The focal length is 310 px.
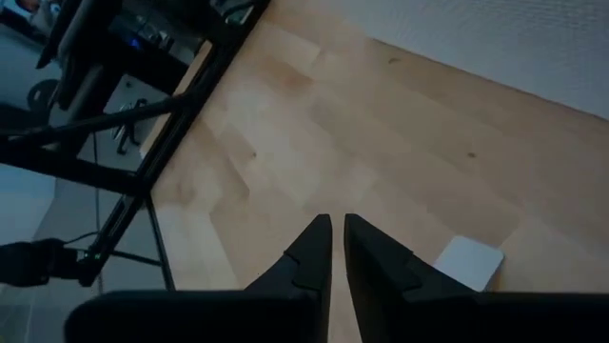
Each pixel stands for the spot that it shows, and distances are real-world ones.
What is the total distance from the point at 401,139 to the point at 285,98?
8.31 inches

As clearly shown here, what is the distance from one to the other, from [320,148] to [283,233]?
113 mm

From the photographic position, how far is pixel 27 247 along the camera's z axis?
25.12 inches

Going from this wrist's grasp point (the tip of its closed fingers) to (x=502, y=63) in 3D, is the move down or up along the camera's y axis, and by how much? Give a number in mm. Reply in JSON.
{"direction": "up", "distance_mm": 99}

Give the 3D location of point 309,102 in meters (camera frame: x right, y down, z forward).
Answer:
(0.006, -0.096, 0.419)

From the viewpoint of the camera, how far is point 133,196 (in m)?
0.669

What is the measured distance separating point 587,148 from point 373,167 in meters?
0.165

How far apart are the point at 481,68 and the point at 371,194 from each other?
146mm

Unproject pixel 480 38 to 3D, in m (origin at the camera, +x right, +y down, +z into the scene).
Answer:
(0.121, -0.093, 0.211)

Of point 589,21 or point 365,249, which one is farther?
point 589,21

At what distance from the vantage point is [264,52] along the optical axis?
55.0 cm

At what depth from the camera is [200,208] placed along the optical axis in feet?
1.700

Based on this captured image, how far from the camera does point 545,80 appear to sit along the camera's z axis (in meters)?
0.210

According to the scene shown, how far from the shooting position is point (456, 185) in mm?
258

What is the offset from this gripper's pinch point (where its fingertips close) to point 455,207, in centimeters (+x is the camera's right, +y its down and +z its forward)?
(11.3, 0.9, 14.3)

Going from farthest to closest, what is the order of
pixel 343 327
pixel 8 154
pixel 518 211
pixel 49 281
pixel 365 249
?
1. pixel 49 281
2. pixel 8 154
3. pixel 343 327
4. pixel 518 211
5. pixel 365 249

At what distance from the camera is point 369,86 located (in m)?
0.358

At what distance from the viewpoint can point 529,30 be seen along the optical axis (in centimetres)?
17.1

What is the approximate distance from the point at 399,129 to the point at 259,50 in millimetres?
358

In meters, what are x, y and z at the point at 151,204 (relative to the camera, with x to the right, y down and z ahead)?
(-0.328, 0.066, 0.656)

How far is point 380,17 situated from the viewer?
0.299 meters

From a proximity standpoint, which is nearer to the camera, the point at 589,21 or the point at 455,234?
the point at 589,21

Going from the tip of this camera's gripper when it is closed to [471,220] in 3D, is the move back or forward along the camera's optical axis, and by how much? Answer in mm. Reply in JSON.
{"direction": "forward", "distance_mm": 132}

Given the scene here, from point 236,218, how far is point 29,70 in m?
4.368

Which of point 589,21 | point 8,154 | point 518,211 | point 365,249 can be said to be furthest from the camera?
point 8,154

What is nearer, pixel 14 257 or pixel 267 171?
pixel 267 171

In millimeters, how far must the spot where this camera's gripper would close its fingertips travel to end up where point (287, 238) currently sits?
263
